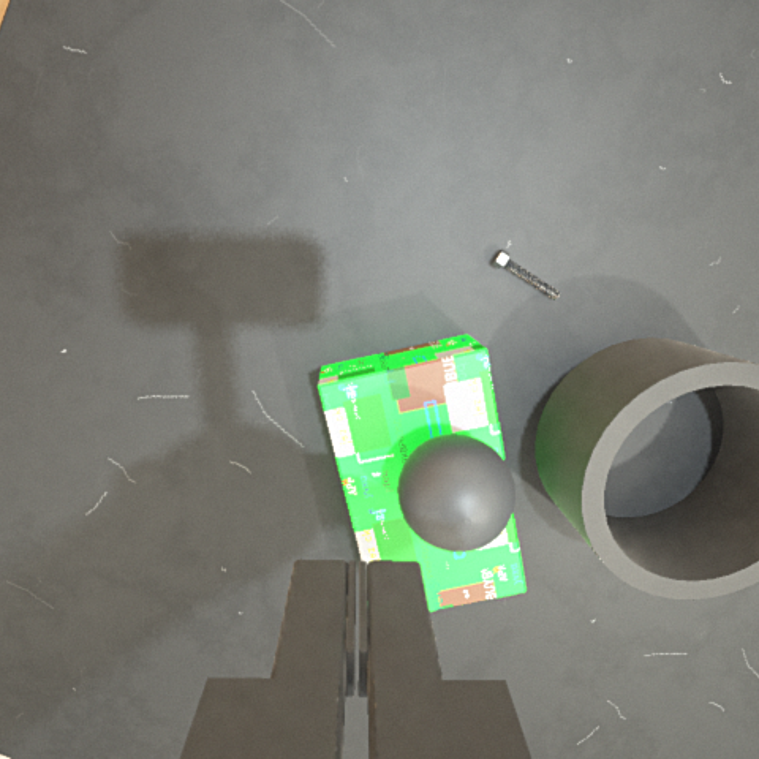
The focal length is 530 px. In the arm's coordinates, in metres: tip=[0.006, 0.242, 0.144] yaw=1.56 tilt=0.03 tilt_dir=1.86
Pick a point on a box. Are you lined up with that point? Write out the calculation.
Box: at (383, 434)
Where the gripper would land: (353, 470)
Offset right in the image ≈ 0.011 m
Offset up in the image ≈ 0.015 m
Image right, in the arm's axes = (cos(yaw), sin(yaw)) = (cos(1.56), sin(1.56)) = (0.011, 1.000)
Image up, in the arm's axes = (-sin(yaw), cos(yaw)) = (-1.000, 0.011)
Move = offset right × image right + offset up × image up = 0.011 × (0.011, 1.000) + 0.015 × (-1.000, 0.011) = (-0.015, 0.011) m
New position = tip + move = (0.006, 0.242) + (-0.015, 0.011) = (-0.009, 0.253) m
Length of the move = √((-0.015)² + 0.011²) = 0.019 m
Lined up (within 0.02 m)? 0.019 < 0.02, so yes
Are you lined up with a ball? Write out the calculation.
Ball: at (456, 492)
Where the gripper would land: (353, 470)
Offset right in the image ≈ 0.031 m
Offset up in the image ≈ 0.009 m (as if seen from straight overhead; perspective puts the point's pixel below the landing spot)
Image right, in the arm's axes = (cos(yaw), sin(yaw)) = (cos(1.56), sin(1.56)) = (0.011, 1.000)
Image up, in the arm's axes = (-sin(yaw), cos(yaw)) = (-1.000, 0.011)
Move = offset right × image right + offset up × image up = 0.031 × (0.011, 1.000) + 0.009 × (-1.000, 0.011) = (-0.009, 0.031) m
New position = tip + move = (0.006, 0.242) + (-0.009, 0.031) = (-0.003, 0.273) m
Length of the move = √((-0.009)² + 0.031²) = 0.032 m
Lined up (within 0.02 m)? 0.032 ≥ 0.02, so no
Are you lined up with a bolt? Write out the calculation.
Bolt: at (524, 274)
Where the gripper would land: (353, 470)
Offset right in the image ≈ 0.067 m
Offset up in the image ≈ 0.072 m
Image right, in the arm's axes = (cos(yaw), sin(yaw)) = (cos(1.56), sin(1.56)) = (0.011, 1.000)
Image up, in the arm's axes = (-sin(yaw), cos(yaw)) = (-1.000, 0.011)
Move = offset right × image right + offset up × image up = 0.067 × (0.011, 1.000) + 0.072 × (-1.000, 0.011) = (-0.071, 0.068) m
New position = tip + move = (0.006, 0.242) + (-0.071, 0.068) = (-0.065, 0.310) m
Length of the move = √((-0.071)² + 0.068²) = 0.098 m
Lined up (within 0.02 m)? 0.098 ≥ 0.02, so no
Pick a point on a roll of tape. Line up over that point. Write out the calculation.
Roll of tape: at (736, 498)
Where the gripper would land: (353, 470)
Offset right in the image ≈ 0.160 m
Offset up in the image ≈ -0.018 m
Image right, in the arm's axes = (cos(yaw), sin(yaw)) = (cos(1.56), sin(1.56)) = (0.011, 1.000)
Image up, in the arm's axes = (-sin(yaw), cos(yaw)) = (-1.000, 0.011)
Move = offset right × image right + offset up × image up = 0.160 × (0.011, 1.000) + (-0.018) × (-1.000, 0.011) = (0.020, 0.160) m
New position = tip + move = (0.006, 0.242) + (0.020, 0.160) = (0.026, 0.402) m
Length of the move = √(0.020² + 0.160²) = 0.161 m
Lined up already (within 0.02 m)? 0.161 ≥ 0.02, so no
